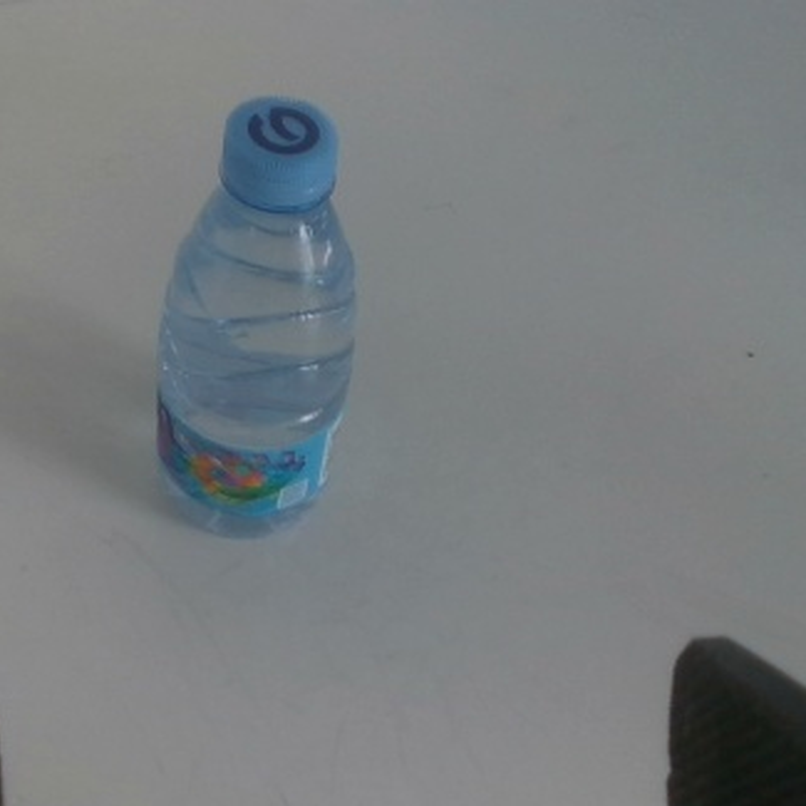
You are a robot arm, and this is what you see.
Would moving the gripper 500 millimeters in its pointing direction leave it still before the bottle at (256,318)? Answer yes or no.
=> No
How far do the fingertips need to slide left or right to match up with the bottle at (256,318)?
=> Left 0.019 meters
